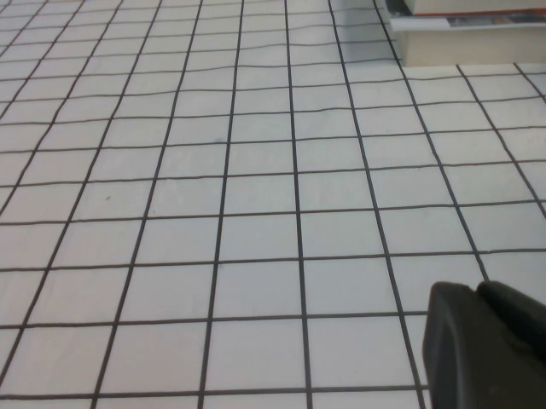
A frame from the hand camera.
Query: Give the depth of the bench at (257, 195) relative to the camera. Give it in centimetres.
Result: About 36.4 cm.
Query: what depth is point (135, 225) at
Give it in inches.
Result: About 13.9 in.
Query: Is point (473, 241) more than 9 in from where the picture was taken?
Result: Yep.
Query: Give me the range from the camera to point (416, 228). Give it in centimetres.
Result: About 32.3 cm.
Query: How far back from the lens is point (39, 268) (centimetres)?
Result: About 33.2 cm.
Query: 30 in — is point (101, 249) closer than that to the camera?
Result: Yep.
